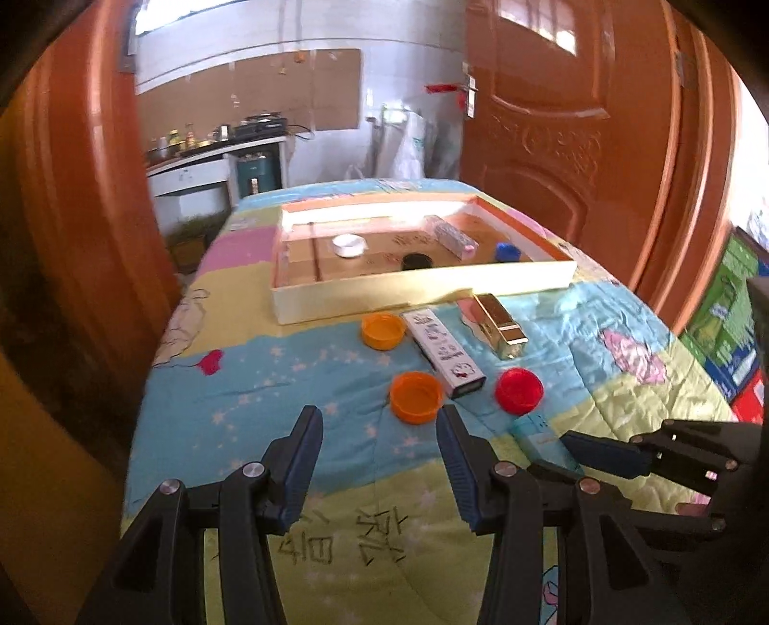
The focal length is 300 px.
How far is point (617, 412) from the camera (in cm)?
15.6
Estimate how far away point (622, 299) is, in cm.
27.5
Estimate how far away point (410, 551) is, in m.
0.107
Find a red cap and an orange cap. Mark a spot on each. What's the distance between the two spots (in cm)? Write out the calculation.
Red cap: at (519, 391), depth ≈ 16.9 cm
Orange cap: at (415, 391), depth ≈ 16.9 cm
Offset in the image plane ≈ 6.7 cm
Depth offset = 16.9 - 16.9 = 0.0 cm
Distance = √(offset in the image plane² + depth offset²) = √(6.7² + 0.0²) = 6.7 cm
